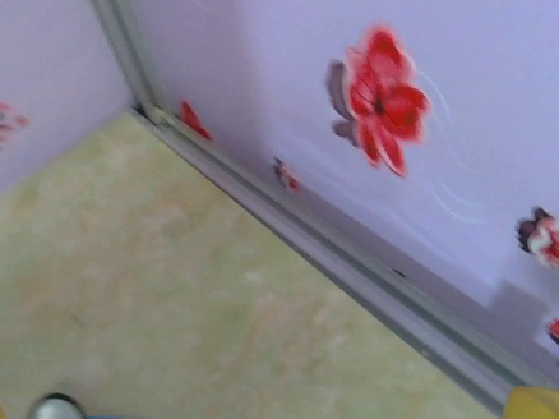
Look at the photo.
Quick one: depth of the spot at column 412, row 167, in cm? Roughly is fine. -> ~36 cm.
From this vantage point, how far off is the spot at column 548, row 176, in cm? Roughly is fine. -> ~28 cm.
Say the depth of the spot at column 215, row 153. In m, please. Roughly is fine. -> ~0.57 m.
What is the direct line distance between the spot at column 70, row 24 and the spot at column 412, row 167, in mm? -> ~415 mm.
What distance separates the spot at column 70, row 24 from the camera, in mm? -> ~545 mm.
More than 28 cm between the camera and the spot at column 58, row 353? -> Yes.
